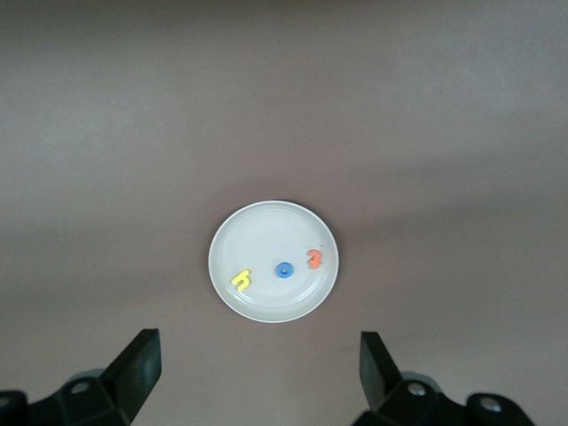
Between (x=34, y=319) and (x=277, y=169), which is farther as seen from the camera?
(x=34, y=319)

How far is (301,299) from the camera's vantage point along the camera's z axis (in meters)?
0.556

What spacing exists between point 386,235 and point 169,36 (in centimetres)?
43.3

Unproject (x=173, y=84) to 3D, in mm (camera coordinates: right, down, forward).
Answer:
(-161, -185, 487)

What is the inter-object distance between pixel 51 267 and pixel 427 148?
2.020 feet

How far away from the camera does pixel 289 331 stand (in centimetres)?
57.7

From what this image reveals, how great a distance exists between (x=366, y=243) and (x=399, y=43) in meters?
0.300

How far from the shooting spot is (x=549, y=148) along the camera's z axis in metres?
0.526

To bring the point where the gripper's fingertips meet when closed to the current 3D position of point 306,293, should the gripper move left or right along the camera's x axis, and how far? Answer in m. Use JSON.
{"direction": "right", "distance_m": 0.044}

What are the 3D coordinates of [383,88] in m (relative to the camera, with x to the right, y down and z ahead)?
(0.142, -0.184, 0.499)

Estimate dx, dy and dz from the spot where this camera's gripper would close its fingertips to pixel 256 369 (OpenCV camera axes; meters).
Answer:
(-0.041, 0.209, 0.427)

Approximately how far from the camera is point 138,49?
476 mm

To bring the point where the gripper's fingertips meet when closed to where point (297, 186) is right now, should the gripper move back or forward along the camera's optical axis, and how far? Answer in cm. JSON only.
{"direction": "forward", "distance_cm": 36.1}

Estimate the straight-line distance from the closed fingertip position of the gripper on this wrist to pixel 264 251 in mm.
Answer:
380

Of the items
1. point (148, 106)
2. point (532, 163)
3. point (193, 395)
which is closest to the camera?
point (148, 106)

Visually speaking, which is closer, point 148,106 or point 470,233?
point 148,106

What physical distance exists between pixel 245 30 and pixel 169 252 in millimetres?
347

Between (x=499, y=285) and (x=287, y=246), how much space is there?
0.362 m

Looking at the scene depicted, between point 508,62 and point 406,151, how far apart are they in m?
0.192

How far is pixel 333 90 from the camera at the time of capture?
49.7 centimetres

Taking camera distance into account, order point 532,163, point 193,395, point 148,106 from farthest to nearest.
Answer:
point 193,395 > point 532,163 > point 148,106

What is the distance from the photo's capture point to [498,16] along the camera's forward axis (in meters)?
0.483

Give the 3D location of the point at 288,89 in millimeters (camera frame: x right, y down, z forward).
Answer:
(4, -181, 494)

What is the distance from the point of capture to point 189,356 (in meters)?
0.582

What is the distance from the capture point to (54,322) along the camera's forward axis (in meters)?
0.560

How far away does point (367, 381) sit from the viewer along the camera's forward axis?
0.442 ft

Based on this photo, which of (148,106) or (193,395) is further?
(193,395)
